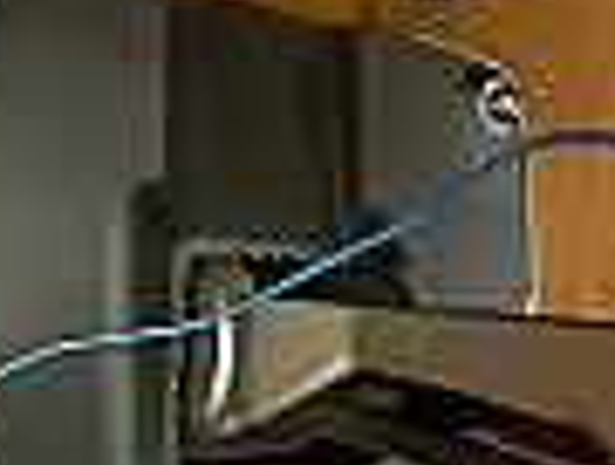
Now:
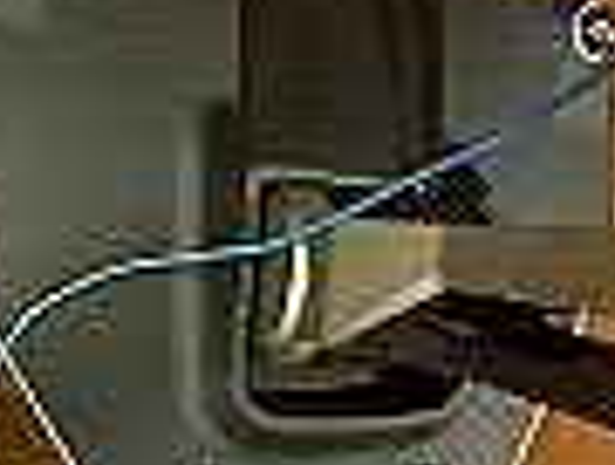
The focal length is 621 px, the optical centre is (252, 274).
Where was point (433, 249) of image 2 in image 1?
[344, 330]
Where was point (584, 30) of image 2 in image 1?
[490, 106]
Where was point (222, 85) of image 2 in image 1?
[151, 167]
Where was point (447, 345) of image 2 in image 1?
[362, 420]
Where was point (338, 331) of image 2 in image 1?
[263, 407]
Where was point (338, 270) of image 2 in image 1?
[258, 350]
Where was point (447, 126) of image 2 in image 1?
[368, 197]
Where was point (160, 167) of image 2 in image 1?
[89, 248]
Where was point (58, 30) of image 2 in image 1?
out of view
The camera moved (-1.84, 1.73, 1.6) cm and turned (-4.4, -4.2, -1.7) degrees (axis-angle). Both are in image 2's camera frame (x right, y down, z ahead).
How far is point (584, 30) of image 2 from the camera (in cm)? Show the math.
Match in image 1: (490, 106)
Lens distortion: small
Corrected for the turn = (490, 106) rotated by (4.4, 4.2, 1.7) degrees = (556, 56)
Shift in x = 556 - 584 = -28 px
Pixels from centre = 556 - 252 = 304 px
Depth = (focal length * move right - pixels from centre * move ahead) / shift = (621 * (-1.84) - 304 * 1.6) / (-28) = (-1142.64 - 486.4) / (-28) = -1629.04 / (-28) = 58.2 cm
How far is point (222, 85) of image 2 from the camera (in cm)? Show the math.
Match in image 1: (151, 167)
Lens distortion: small
Corrected for the turn = (151, 167) rotated by (4.4, 4.2, 1.7) degrees = (200, 116)
Shift in y = 116 - 85 = 31 px
Pixels from centre = 116 - 274 = -158 px
Depth = (focal length * move down - pixels from centre * move ahead) / shift = (621 * 1.73 - (-158) * 1.6) / 31 = (1074.33 - (-252.8)) / 31 = 1327.13 / 31 = 42.8 cm
